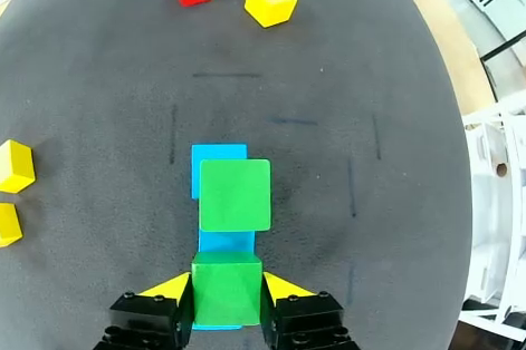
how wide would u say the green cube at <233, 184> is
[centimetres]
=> Maybe 2.9 centimetres.
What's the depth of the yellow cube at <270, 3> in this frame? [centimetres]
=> It's 14.1 centimetres away.
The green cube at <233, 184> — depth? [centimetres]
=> Its depth is about 9.7 centimetres.
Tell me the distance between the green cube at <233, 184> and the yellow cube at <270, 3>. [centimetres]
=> Estimated: 15.3 centimetres.
